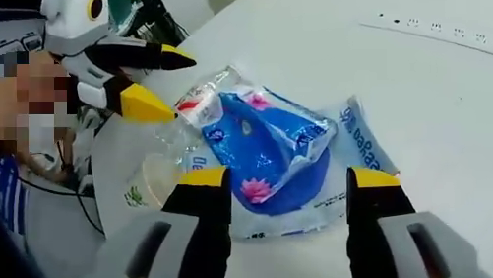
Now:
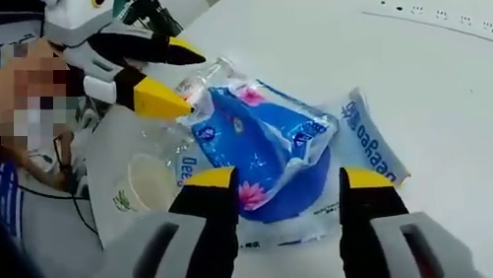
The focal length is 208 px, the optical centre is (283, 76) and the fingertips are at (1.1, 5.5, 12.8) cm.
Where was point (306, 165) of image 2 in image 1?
[309, 162]
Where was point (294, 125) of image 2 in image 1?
[297, 128]
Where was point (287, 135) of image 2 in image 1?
[292, 136]
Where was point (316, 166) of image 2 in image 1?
[316, 163]
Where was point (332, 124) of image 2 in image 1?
[331, 127]
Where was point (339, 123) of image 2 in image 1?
[338, 127]
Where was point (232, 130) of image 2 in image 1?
[241, 132]
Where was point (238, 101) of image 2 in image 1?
[246, 105]
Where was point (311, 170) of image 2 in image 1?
[312, 167]
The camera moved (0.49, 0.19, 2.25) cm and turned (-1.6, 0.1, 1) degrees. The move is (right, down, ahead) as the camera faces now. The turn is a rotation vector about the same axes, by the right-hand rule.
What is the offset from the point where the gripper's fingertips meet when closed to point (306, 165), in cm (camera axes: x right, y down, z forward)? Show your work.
Same point in image 1: (309, 162)
Lens distortion: small
With the camera's turn undone = (309, 162) rotated by (1.6, -0.1, -1) degrees = (310, 155)
Shift in y = 155 - 165 = -10 px
Pixels from centre = 155 - 76 = 79 px
Depth = (focal length · move down - pixels from centre · move ahead) / shift = (208 · 0.19 - 79 · 2.25) / (-10) = (39.52 - 177.75) / (-10) = -138.23 / (-10) = 13.8 cm
Right of the camera ≈ 1.7 cm
Down from the camera ≈ 6.3 cm
From the fingertips = (right, down, depth) - fingertips = (1.7, 6.3, 13.8) - (1.1, 5.5, 12.8) = (0.6, 0.8, 1.0) cm
Would closing now pinch that exact spot? maybe
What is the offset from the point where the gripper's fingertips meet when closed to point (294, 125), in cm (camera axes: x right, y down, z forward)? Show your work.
Same point in image 1: (297, 128)
Lens distortion: small
With the camera's turn undone = (297, 128) rotated by (1.6, -0.1, -1) degrees = (297, 122)
Shift in x = 297 - 294 = 3 px, too small to triangulate
Depth ≈ 17.9 cm
Right of the camera = (x - centre x) · depth / focal length = (294 - 283) · 17.9 / 208 = 0.9 cm
Down from the camera = (y - centre y) · depth / focal length = (125 - 76) · 17.9 / 208 = 4.2 cm
From the fingertips = (right, down, depth) - fingertips = (0.9, 4.2, 17.9) - (1.1, 5.5, 12.8) = (-0.2, -1.3, 5.1) cm
Would closing now pinch that exact spot? no
